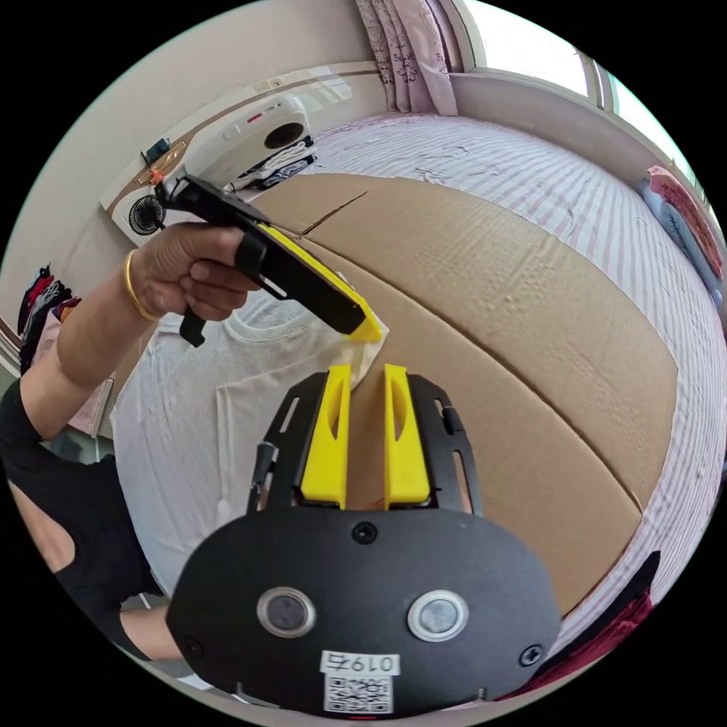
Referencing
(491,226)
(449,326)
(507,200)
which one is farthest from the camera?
(507,200)

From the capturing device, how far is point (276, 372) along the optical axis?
261 mm

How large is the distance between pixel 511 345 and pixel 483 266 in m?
0.126

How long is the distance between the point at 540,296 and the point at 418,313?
0.570 ft

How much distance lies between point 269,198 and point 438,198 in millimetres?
596

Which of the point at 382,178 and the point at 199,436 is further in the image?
the point at 382,178

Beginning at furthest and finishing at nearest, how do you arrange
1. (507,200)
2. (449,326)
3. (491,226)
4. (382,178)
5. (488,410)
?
1. (382,178)
2. (507,200)
3. (491,226)
4. (449,326)
5. (488,410)

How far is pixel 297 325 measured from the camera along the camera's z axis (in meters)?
0.284

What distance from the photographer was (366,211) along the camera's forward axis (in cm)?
36.6

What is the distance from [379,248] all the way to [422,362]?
20.8 cm

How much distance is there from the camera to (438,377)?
217 mm

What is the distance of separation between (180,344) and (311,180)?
0.644 metres

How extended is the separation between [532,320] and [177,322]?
0.691 meters

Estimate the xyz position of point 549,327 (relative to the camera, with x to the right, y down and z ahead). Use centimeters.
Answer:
(22.8, -5.0, 20.1)

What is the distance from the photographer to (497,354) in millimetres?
209

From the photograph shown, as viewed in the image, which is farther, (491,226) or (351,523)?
(491,226)

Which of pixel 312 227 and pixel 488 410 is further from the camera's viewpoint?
pixel 312 227

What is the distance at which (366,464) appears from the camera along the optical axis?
0.202 meters

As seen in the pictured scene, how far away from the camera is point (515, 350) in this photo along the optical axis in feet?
0.671

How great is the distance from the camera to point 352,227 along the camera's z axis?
1.157ft

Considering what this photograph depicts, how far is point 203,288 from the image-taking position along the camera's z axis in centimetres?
13.6

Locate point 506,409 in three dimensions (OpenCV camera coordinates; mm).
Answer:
(145, 42, 187)

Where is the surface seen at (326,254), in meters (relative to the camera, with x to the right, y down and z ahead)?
(-0.066, -0.198, 0.337)
